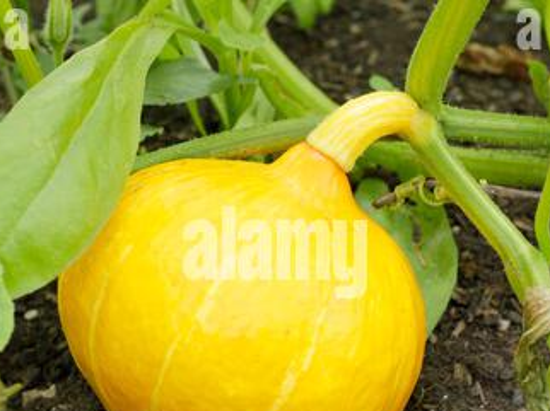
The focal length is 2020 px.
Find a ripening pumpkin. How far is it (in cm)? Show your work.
Location: (246, 314)
Edge pixels: (65, 273), (421, 355)
Apparent size = √((421 − 65)² + (355 − 273)²) = 365 px
Actual size ≈ 15.4 cm
Depth = focal length × actual size / apparent size = 2020 × 15.4 / 365 = 85.2 cm
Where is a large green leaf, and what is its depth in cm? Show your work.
Location: (60, 159)
Edge pixels: (5, 282), (146, 23)
Apparent size = √((146 − 5)² + (282 − 23)²) = 295 px
Actual size ≈ 12.5 cm
Depth = focal length × actual size / apparent size = 2020 × 12.5 / 295 = 85.6 cm
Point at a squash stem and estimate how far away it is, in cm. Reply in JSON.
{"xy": [479, 212], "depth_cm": 88.3}
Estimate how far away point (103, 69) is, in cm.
87.7
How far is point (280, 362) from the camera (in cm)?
83.6
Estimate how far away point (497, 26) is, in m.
1.21
